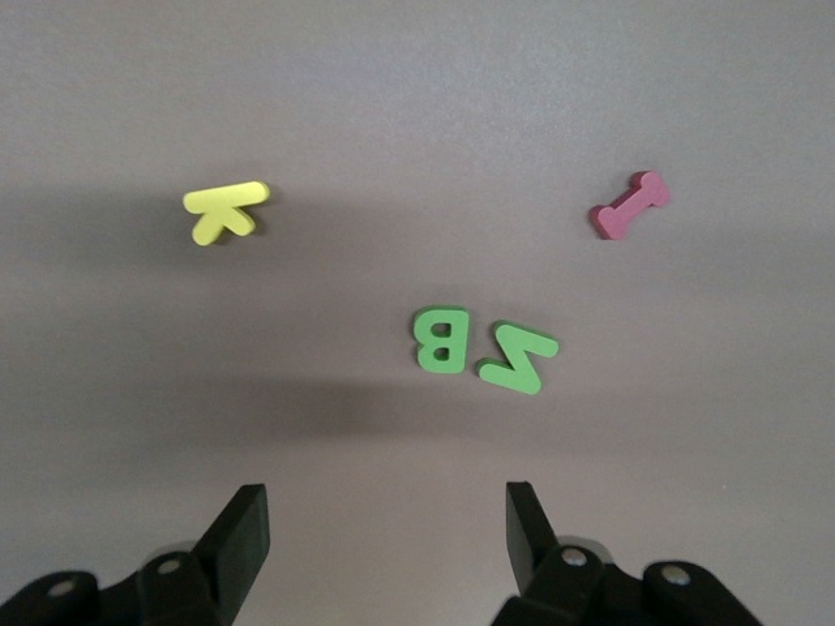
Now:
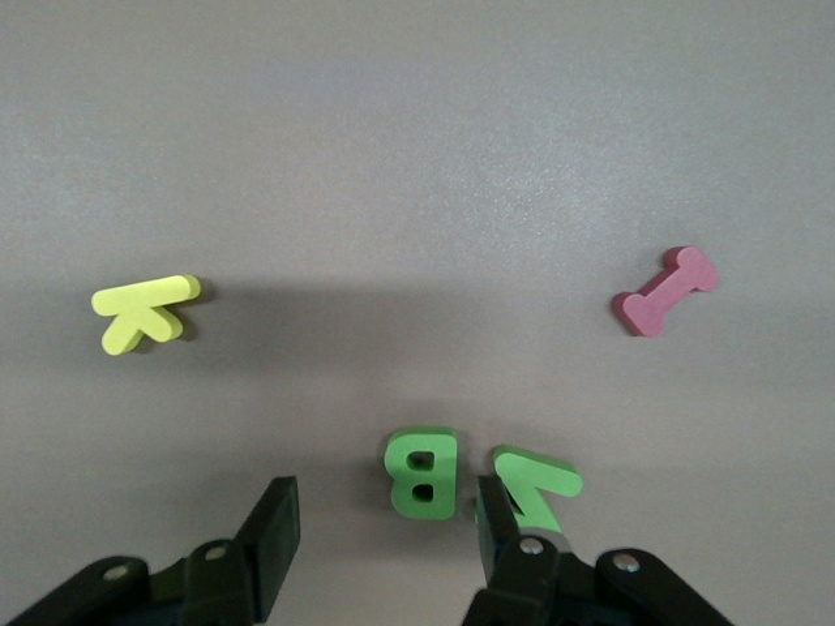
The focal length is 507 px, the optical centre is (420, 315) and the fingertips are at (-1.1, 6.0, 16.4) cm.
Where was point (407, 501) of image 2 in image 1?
[430, 360]
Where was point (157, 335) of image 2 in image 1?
[237, 230]
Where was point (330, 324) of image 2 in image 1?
[372, 223]
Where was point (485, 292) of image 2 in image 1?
[495, 202]
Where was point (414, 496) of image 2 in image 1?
[435, 356]
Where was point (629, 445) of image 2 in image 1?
[594, 321]
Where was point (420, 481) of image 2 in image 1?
[440, 345]
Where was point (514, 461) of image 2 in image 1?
[510, 330]
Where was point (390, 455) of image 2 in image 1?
[418, 326]
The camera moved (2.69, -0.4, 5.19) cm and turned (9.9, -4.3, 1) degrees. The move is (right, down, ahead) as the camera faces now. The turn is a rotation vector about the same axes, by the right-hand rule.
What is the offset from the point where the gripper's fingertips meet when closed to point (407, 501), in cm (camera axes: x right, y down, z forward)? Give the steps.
Same point in image 1: (430, 360)
Lens distortion: small
Without the rotation = (430, 360) rotated by (-9.9, 4.3, -1) degrees = (471, 451)
Shift in x = 471 − 407 = 64 px
Pixels from centre = 471 − 420 = 51 px
Depth = (focal length × move right − pixels from centre × move ahead) ÷ shift = (507 × 2.69 − 51 × 5.19) ÷ 64 = (1363.83 − 264.69) ÷ 64 = 1099.14 ÷ 64 = 17.2 cm
Right of the camera = (x − centre x) × depth ÷ focal length = (407 − 420) × 17.2 ÷ 507 = -0.4 cm
Down from the camera = (y − centre y) × depth ÷ focal length = (501 − 315) × 17.2 ÷ 507 = 6.3 cm
Offset = (right, down, depth) − fingertips = (-0.4, 6.3, 17.2) − (-1.1, 6.0, 16.4) = (0.7, 0.3, 0.8) cm
Between the fingers? maybe
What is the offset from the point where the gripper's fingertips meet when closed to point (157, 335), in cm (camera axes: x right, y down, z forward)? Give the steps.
Same point in image 1: (237, 230)
Lens distortion: small
Without the rotation = (237, 230) rotated by (-9.9, 4.3, -1) degrees = (280, 322)
Shift in x = 280 − 157 = 123 px
Pixels from centre = 280 − 420 = -140 px
Depth = (focal length × move right − pixels from centre × move ahead) ÷ shift = (507 × 2.69 − (-140) × 5.19) ÷ 123 = (1363.83 − (-726.6)) ÷ 123 = 2090.43 ÷ 123 = 17.0 cm
Right of the camera = (x − centre x) × depth ÷ focal length = (157 − 420) × 17.0 ÷ 507 = -8.8 cm
Down from the camera = (y − centre y) × depth ÷ focal length = (335 − 315) × 17.0 ÷ 507 = 0.7 cm
Offset = (right, down, depth) − fingertips = (-8.8, 0.7, 17.0) − (-1.1, 6.0, 16.4) = (-7.7, -5.3, 0.6) cm
Between the fingers? no
